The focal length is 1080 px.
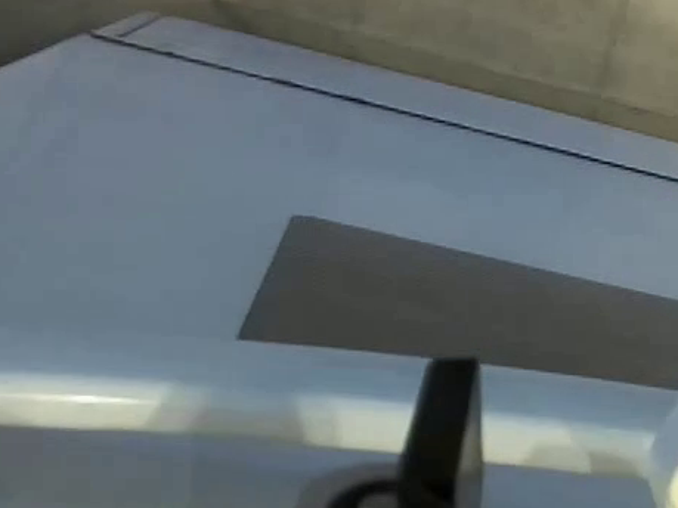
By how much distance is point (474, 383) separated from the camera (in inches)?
5.84

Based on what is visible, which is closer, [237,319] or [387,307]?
[237,319]

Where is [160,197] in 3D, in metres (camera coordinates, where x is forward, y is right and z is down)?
(0.477, -0.072, -0.024)

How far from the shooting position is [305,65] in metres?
0.826

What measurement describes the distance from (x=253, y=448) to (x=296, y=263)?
0.490ft

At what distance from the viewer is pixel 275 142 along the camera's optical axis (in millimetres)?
598

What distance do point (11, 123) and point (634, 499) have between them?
345 mm

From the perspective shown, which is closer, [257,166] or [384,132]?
[257,166]

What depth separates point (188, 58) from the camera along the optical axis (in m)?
0.741

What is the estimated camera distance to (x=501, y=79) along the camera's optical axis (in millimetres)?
991

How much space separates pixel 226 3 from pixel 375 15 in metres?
0.130

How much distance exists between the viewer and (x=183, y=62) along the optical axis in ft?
2.407

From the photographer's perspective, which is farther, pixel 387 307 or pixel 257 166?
pixel 257 166

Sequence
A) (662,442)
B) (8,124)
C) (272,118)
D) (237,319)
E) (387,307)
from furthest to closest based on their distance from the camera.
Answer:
1. (272,118)
2. (8,124)
3. (387,307)
4. (237,319)
5. (662,442)

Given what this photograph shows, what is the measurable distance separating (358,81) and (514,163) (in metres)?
0.175

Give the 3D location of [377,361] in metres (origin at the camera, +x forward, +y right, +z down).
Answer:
(0.262, 0.009, 0.026)

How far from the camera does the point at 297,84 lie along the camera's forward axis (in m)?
0.746

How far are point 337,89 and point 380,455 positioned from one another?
1.719ft

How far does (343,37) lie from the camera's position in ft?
3.269

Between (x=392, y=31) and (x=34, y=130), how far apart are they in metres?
0.516

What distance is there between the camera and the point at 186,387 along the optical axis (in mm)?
248

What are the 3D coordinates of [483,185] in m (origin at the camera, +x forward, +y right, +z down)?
(0.612, 0.082, -0.039)

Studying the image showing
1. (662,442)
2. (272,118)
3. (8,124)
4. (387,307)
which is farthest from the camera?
(272,118)
